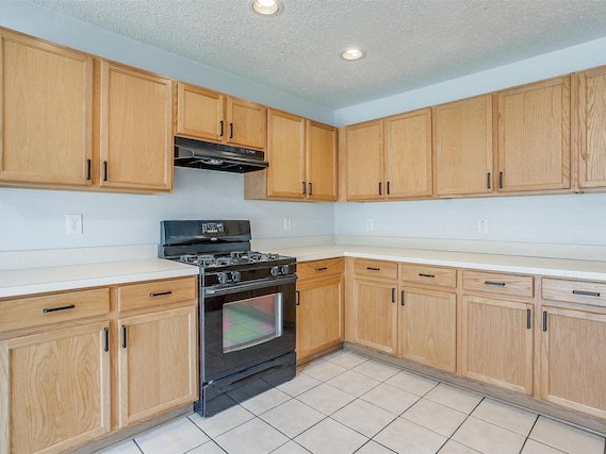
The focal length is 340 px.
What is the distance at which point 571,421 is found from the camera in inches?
78.0

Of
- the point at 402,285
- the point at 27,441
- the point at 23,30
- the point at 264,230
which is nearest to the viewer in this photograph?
the point at 27,441

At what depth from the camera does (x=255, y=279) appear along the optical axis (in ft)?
7.79

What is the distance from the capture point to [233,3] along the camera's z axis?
6.38 feet

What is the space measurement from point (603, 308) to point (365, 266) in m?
1.59

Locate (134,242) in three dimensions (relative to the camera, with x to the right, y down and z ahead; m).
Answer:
(-1.17, 0.11, 2.42)

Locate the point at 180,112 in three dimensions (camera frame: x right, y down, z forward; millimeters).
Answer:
(-827, -779, 2343)

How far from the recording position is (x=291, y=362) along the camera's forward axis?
103 inches

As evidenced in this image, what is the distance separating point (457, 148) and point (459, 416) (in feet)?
6.29

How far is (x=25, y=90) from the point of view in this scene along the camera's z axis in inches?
70.2

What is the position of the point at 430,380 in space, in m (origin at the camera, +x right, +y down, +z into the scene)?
(0.98, 1.18, 2.61)

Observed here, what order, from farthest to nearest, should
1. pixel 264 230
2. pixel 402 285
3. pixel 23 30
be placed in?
pixel 264 230, pixel 402 285, pixel 23 30

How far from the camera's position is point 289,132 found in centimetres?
304

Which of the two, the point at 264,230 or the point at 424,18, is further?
the point at 264,230

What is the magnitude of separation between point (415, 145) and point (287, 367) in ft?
6.93

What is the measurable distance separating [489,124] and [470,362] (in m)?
1.73

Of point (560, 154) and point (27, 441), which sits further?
point (560, 154)

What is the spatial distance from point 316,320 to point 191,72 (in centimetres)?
225

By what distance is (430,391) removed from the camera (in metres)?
2.43

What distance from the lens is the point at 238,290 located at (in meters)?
2.27

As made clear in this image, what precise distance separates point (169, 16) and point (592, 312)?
2994mm

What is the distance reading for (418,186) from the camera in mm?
2935
